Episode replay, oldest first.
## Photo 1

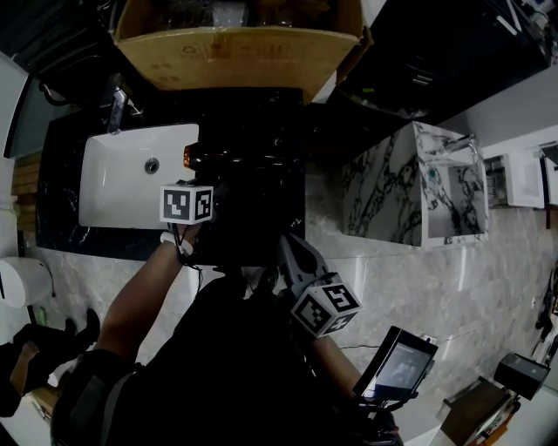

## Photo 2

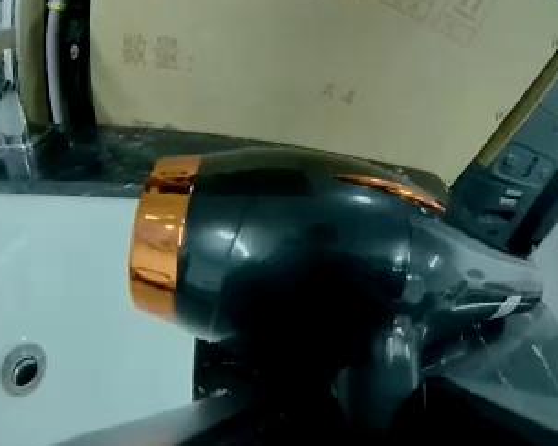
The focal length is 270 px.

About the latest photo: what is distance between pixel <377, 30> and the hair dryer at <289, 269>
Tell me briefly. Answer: About 26.4 cm apart.
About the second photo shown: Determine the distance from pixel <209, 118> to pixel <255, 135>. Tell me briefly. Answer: My estimate is 5.3 cm.
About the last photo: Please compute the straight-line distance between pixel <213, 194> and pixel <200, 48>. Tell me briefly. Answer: Around 23.9 cm.
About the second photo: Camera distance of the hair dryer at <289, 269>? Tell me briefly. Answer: Around 7.8 cm.
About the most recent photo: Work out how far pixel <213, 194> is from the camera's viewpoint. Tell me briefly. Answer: Its depth is about 8.4 cm.
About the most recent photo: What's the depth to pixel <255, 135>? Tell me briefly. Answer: That's 32.2 cm.
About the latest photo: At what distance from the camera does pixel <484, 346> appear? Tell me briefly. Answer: Estimated at 13.6 cm.
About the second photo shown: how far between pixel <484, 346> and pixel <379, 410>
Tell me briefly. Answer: Somewhere around 12.8 cm.
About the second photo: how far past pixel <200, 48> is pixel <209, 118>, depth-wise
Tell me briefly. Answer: Pixel <209, 118> is farther by 5.2 cm.
